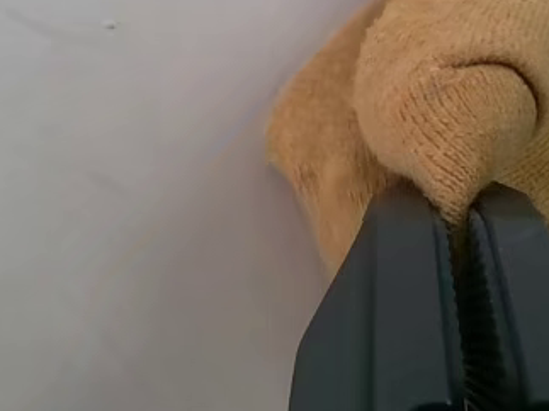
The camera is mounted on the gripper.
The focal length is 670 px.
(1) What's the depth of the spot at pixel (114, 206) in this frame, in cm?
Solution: It's about 12.2 centimetres away.
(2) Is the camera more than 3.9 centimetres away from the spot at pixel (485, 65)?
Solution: Yes
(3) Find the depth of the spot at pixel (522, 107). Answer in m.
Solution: Approximately 0.093 metres.
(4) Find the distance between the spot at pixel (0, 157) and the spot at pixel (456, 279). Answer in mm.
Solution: About 80 millimetres apart.
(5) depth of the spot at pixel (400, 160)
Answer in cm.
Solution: Roughly 9.2 centimetres.
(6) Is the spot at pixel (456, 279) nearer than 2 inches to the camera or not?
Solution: No
